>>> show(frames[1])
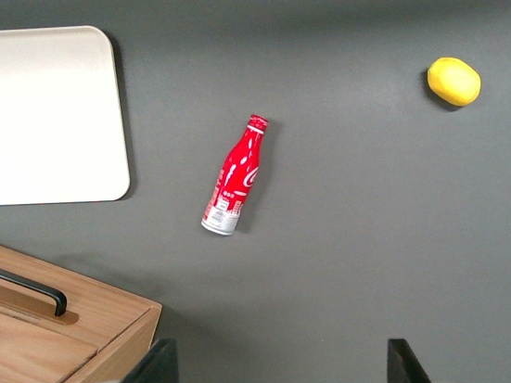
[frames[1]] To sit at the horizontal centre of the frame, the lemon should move left.
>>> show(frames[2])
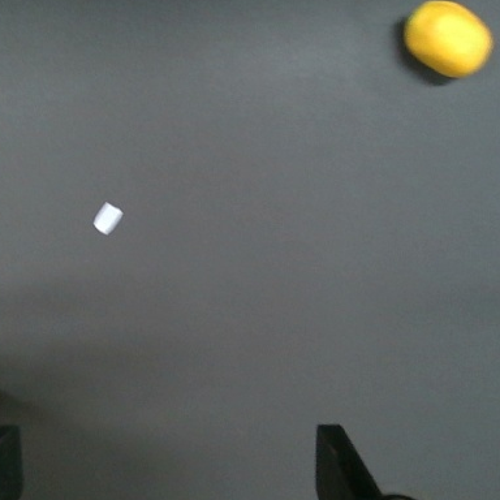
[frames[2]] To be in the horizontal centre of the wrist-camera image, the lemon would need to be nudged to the left.
